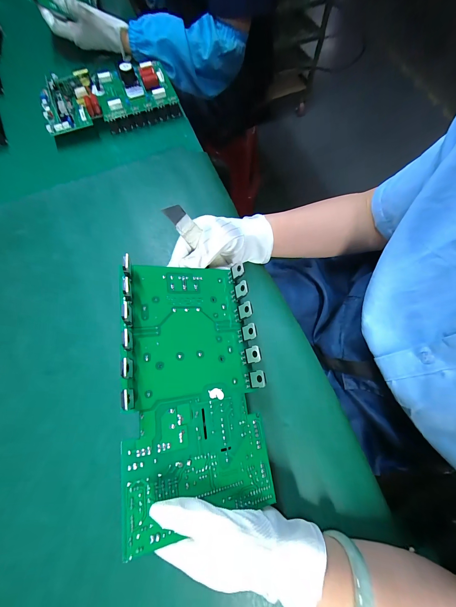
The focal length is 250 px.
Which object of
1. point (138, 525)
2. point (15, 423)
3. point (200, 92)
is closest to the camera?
point (138, 525)

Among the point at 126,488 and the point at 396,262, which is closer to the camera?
the point at 126,488

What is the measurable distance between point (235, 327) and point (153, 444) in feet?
0.427

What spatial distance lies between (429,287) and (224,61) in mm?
591

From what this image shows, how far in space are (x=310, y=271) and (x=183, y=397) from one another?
0.301m

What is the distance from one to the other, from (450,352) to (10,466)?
477mm

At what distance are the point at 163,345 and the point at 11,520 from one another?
0.254 meters

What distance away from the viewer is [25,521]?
10.29 inches

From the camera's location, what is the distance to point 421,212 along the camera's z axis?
248 millimetres

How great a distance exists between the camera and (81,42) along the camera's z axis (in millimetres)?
489

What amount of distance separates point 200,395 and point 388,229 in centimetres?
31.9

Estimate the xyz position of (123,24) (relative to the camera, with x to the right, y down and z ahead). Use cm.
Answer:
(-19.7, -52.6, 46.6)

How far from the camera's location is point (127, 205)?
40.6cm

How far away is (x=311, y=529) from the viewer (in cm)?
21.0

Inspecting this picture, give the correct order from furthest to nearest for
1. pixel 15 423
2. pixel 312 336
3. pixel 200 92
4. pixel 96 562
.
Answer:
pixel 200 92 > pixel 312 336 > pixel 15 423 > pixel 96 562

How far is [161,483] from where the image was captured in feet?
0.641

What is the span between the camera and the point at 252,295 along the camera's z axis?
337mm

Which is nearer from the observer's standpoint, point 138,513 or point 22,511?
point 138,513

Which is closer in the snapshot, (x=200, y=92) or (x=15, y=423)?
(x=15, y=423)

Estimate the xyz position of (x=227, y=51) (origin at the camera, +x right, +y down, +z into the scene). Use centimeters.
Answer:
(-0.1, -50.6, 49.6)

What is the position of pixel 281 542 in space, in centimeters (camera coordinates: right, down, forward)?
(4.0, 18.2, 18.8)

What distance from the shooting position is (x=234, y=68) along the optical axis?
21.30 inches

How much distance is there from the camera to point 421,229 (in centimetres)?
25.4
